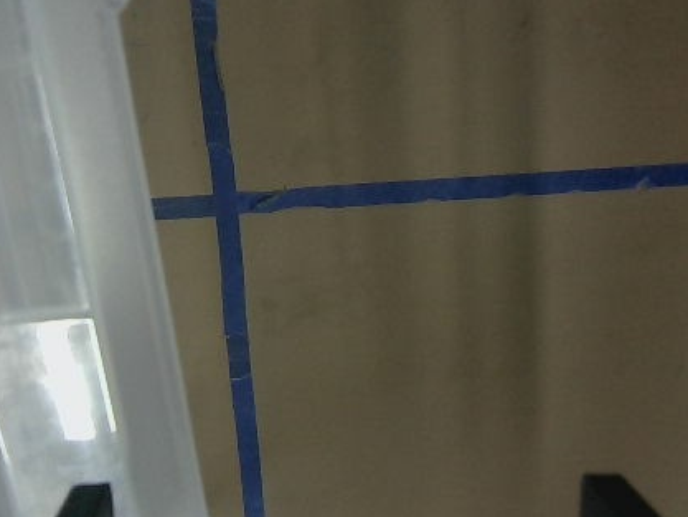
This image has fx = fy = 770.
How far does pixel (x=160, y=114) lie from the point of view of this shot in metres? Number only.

0.306

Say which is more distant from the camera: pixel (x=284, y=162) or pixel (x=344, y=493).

pixel (x=344, y=493)

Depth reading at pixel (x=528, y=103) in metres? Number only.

0.315

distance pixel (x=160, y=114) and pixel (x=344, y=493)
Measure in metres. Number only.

0.203

